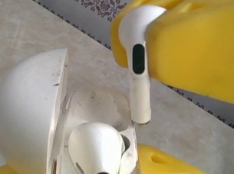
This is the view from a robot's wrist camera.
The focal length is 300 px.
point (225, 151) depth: 63.8 cm
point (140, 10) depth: 8.3 cm
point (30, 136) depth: 6.3 cm
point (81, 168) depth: 6.8 cm
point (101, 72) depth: 67.9 cm
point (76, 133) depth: 7.2 cm
